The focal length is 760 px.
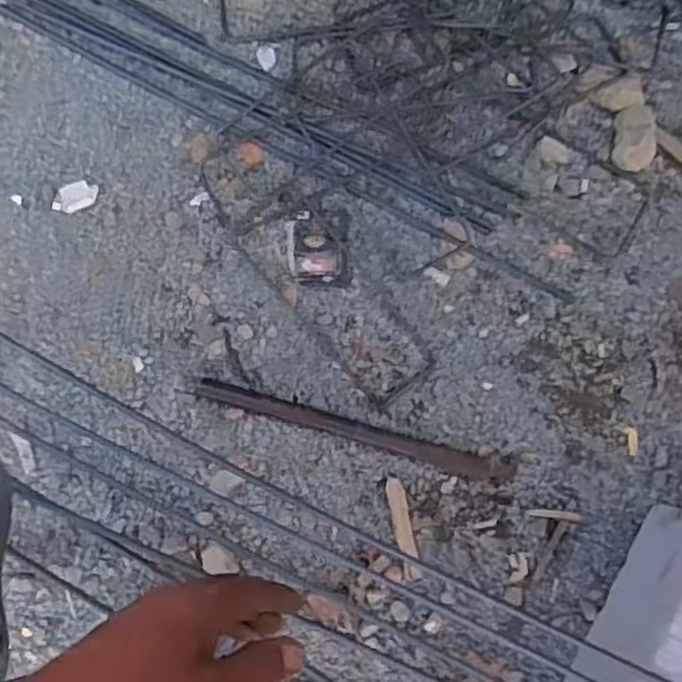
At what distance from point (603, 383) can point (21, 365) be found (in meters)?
0.860

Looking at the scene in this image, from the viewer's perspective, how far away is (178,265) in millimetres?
1120

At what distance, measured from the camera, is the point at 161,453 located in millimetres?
1092

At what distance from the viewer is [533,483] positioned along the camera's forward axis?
3.674 ft

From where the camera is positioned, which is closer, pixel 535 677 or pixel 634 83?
pixel 535 677

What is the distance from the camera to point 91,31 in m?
1.150

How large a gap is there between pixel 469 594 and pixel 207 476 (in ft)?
1.377

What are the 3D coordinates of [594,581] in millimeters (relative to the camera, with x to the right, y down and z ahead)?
(371, 353, 1104)

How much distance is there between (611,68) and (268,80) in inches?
20.41

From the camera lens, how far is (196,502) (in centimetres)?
108.7

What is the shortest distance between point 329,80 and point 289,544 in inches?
27.22

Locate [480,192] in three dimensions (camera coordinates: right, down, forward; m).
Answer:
(0.207, -0.220, 1.154)

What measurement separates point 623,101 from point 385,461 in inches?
25.28

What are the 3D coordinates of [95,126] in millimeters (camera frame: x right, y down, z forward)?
(-365, -317, 1129)

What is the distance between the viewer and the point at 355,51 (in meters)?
1.162

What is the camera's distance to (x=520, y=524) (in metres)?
1.113

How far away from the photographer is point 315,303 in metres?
1.132

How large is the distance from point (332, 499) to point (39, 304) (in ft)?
1.688

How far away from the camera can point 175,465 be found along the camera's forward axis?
1.092 meters
